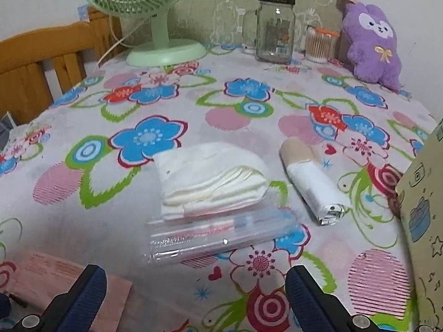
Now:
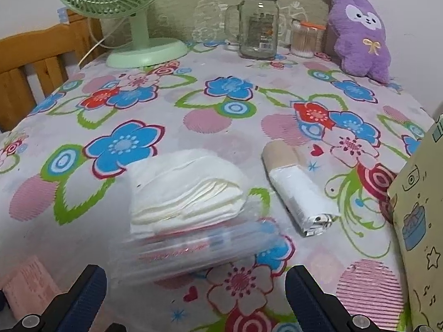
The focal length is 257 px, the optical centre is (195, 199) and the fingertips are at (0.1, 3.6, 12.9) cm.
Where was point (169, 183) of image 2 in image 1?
[198, 169]
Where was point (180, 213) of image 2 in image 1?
[209, 196]
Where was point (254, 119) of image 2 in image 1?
[272, 119]
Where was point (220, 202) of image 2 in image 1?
[246, 188]
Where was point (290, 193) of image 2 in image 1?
[306, 186]
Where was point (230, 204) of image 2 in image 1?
[254, 190]
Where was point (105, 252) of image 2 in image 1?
[132, 233]
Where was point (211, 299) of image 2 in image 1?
[234, 278]
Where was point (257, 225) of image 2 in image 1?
[276, 211]
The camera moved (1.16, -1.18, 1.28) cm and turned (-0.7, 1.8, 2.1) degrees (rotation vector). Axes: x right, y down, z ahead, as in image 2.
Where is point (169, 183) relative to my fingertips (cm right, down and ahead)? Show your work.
Match in image 1: (198, 169)
Lens distortion: small
Without the rotation = (198, 169) rotated by (0.7, -1.8, -2.1) degrees = (189, 166)
Shift in x = 189 - 169 = 20 px
Pixels from centre = 189 - 195 = -6 px
Depth = (focal length * move right - pixels from centre * move ahead) / shift = (257 * 1.16 - (-6) * 1.28) / 20 = (298.12 - (-7.68)) / 20 = 305.8 / 20 = 15.3 cm
Right of the camera = (x - centre x) * depth / focal length = (169 - 195) * 15.3 / 257 = -1.5 cm
Down from the camera = (y - centre y) * depth / focal length = (183 - 199) * 15.3 / 257 = -1.0 cm
From the fingertips = (right, down, depth) - fingertips = (-1.5, -1.0, 15.3) - (0.1, 3.6, 12.9) = (-1.6, -4.6, 2.4) cm
Between the fingers? no
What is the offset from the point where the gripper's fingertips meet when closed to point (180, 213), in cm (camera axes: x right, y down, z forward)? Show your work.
Match in image 1: (209, 196)
Lens distortion: small
Without the rotation = (209, 196) rotated by (0.7, -1.8, -2.1) degrees = (201, 193)
Shift in x = 201 - 180 = 21 px
Pixels from centre = 201 - 195 = 6 px
Depth = (focal length * move right - pixels from centre * move ahead) / shift = (257 * 1.16 - 6 * 1.28) / 21 = (298.12 - 7.68) / 21 = 290.44 / 21 = 13.8 cm
Right of the camera = (x - centre x) * depth / focal length = (180 - 195) * 13.8 / 257 = -0.8 cm
Down from the camera = (y - centre y) * depth / focal length = (213 - 199) * 13.8 / 257 = 0.8 cm
From the fingertips = (right, down, depth) - fingertips = (-0.8, 0.8, 13.8) - (0.1, 3.6, 12.9) = (-0.9, -2.8, 0.9) cm
Between the fingers? no
